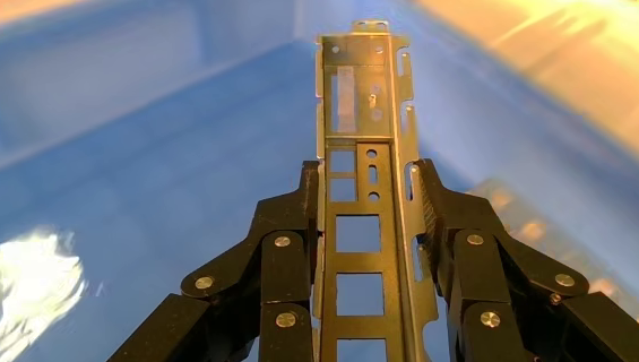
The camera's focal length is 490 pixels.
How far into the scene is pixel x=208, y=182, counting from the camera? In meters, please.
0.274 m
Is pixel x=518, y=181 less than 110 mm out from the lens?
No
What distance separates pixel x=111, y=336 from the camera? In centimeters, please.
22.1 cm
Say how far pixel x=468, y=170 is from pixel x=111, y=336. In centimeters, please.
20.5 cm
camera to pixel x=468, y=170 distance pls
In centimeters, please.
28.6 cm
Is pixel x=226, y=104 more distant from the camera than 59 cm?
No
